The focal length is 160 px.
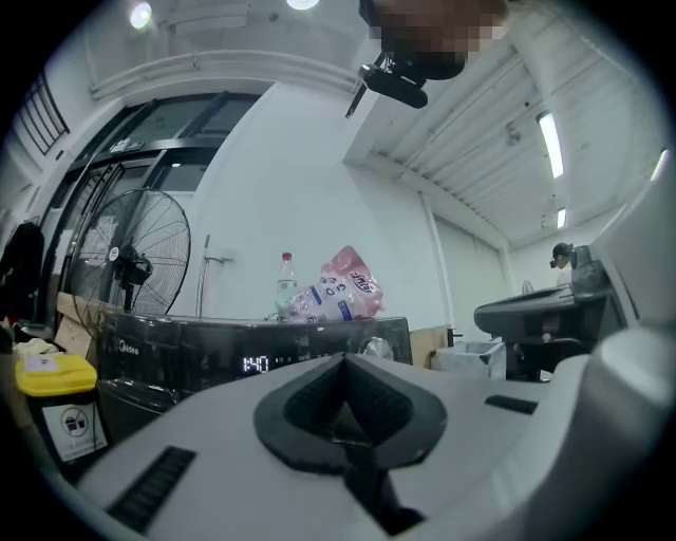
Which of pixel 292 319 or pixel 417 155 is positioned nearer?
pixel 292 319

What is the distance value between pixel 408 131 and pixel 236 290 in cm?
211.4

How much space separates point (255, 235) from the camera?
947 millimetres

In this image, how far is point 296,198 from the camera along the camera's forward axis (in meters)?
1.129

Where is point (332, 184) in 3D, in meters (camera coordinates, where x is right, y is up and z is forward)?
(-0.068, 0.784, 1.305)

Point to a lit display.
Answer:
(257, 364)

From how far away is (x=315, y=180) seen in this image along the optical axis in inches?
49.05

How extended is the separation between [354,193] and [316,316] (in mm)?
1347

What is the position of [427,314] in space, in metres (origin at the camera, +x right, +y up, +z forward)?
(0.821, -0.392, 1.366)

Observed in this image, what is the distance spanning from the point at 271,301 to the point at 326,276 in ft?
2.112

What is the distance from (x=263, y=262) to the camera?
92.8 centimetres

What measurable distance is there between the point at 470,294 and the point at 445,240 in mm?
973

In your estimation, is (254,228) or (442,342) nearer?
(254,228)

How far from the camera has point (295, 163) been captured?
1.216 metres

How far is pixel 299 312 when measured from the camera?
32.8 cm

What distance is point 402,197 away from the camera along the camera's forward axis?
5.528ft

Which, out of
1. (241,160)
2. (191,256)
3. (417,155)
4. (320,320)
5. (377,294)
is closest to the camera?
(320,320)

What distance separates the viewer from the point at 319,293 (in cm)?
34.3
